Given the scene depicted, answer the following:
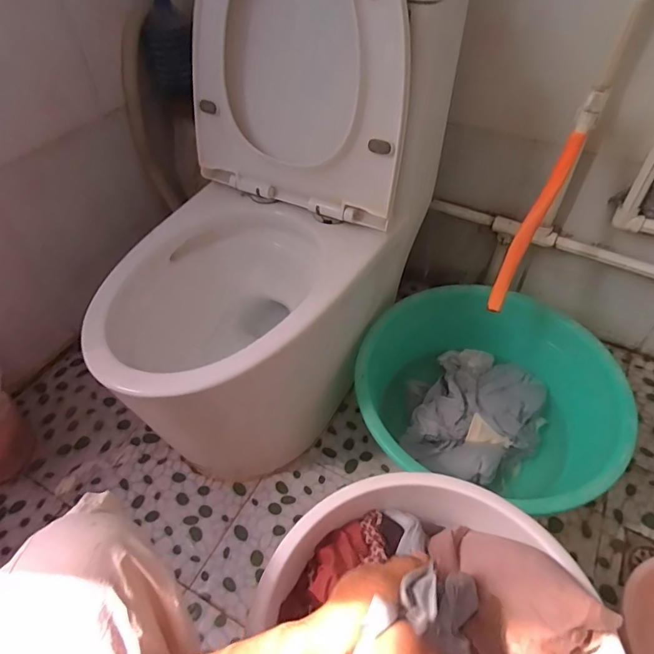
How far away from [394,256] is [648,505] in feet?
2.047

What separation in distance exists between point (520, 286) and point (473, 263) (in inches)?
4.60

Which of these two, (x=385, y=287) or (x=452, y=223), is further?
(x=452, y=223)

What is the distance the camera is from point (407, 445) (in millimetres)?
846

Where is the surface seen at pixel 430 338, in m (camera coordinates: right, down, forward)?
(0.221, 0.025, 0.971)

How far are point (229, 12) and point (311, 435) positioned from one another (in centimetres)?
71.2

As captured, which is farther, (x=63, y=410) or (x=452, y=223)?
(x=452, y=223)

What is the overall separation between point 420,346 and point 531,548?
0.553 metres

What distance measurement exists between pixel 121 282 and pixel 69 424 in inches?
15.15

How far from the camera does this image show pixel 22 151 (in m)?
0.831

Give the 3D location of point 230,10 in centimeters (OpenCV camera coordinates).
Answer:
(-13.8, -45.4, 65.6)

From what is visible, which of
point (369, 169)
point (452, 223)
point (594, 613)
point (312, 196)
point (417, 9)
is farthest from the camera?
point (452, 223)

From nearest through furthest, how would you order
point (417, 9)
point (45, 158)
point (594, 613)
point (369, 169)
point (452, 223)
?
point (594, 613), point (417, 9), point (369, 169), point (45, 158), point (452, 223)

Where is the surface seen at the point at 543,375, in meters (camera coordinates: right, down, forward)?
(0.427, 0.096, 0.900)

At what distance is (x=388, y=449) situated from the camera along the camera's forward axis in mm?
729

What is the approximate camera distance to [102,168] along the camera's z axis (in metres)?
0.963

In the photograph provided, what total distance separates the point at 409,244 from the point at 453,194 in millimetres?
272

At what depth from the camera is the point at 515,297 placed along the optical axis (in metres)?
0.915

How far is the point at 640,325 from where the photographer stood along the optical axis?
958 millimetres

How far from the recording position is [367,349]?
2.760ft

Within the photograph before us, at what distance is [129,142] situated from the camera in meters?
0.985

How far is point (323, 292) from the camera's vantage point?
683 mm

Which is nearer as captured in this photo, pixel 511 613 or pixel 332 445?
pixel 511 613
